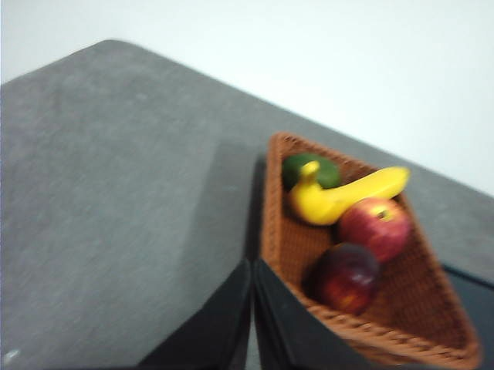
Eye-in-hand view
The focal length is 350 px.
The woven wicker basket near (x=390, y=334) is the target. How far do I shift sideways and vertically to align? I need it in cm. No need to be exact.
Right: 10 centimetres / down: 12 centimetres.
distance from fingertips to the dark green rounded fruit near (x=327, y=173)? I need it in cm. No need to be exact.
Roughly 33 centimetres.
The plum near (x=344, y=276) is on the left or the right of the end effector?
Right.
Figure out if the end effector must move up or down in its own image frame to point at the plum near (x=344, y=276).
Down.
Which of the red apple near (x=373, y=228) and the curved yellow banana near (x=343, y=198) sits nearer to my fingertips?
The red apple.
How far is the woven wicker basket near (x=390, y=334) beyond where the jaws currently end, along the gripper axis? I need it in cm. No need to be exact.
Roughly 10 centimetres.
Depth reading at the plum near (x=344, y=276)? I need it in cm. No need to be exact.
Roughly 30 centimetres.
